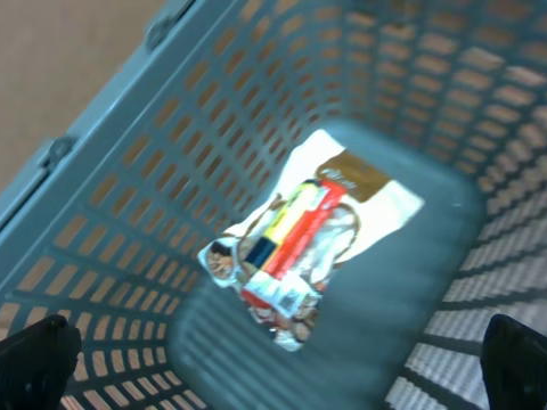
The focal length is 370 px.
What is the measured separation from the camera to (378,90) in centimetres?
38.7

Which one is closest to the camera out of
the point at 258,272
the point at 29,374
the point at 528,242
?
the point at 29,374

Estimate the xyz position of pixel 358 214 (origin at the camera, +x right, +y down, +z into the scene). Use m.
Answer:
(0.092, 0.011, 0.401)

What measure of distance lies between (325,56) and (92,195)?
0.854ft

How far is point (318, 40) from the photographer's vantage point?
1.177ft

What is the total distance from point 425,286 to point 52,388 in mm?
373

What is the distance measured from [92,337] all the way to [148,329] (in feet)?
0.255

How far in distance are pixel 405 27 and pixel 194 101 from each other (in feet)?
0.603

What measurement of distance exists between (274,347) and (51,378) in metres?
0.341

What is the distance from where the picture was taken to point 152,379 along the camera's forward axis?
35.6 centimetres

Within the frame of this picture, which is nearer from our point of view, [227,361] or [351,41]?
[351,41]

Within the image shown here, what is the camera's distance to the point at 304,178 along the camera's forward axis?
445 millimetres

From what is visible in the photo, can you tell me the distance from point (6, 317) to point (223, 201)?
0.214 meters

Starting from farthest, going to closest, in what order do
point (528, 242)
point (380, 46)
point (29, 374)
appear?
point (380, 46) > point (528, 242) > point (29, 374)

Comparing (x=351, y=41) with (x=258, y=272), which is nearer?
(x=351, y=41)

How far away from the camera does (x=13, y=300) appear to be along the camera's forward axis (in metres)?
0.244

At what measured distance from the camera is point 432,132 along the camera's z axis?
389mm

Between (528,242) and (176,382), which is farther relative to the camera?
(176,382)

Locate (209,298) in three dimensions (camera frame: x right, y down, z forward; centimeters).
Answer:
(-7.5, 11.0, 43.3)

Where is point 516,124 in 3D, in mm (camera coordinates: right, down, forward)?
(203, -67, 307)

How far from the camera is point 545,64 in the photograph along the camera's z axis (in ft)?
0.840

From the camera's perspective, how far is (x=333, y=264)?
406 millimetres

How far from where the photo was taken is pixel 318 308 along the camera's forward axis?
400mm
